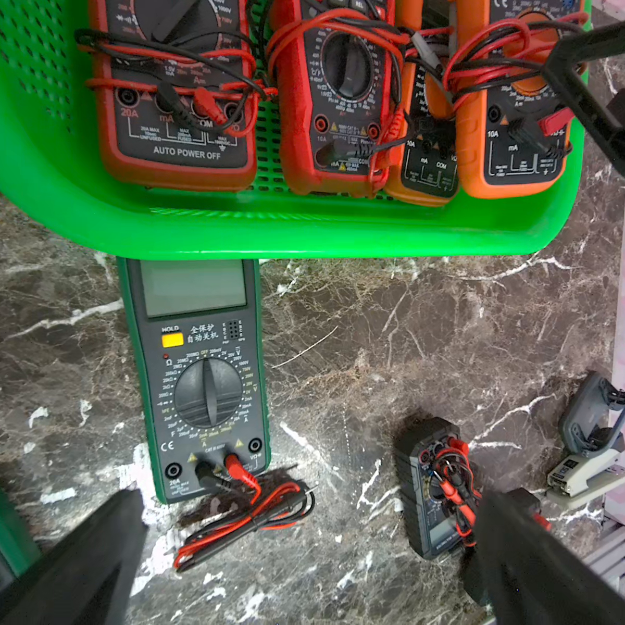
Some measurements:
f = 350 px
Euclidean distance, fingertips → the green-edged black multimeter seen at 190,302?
approximately 16.0 centimeters
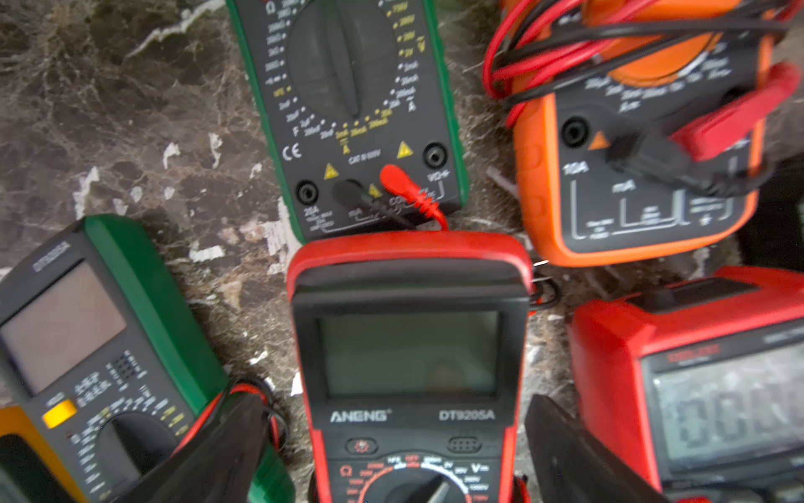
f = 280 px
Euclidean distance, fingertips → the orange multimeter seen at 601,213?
approximately 9.8 centimeters
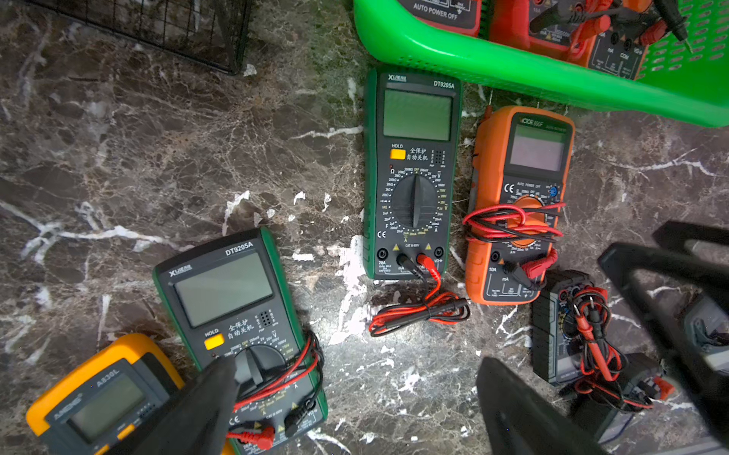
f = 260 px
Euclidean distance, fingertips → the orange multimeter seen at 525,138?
approximately 23.3 centimeters
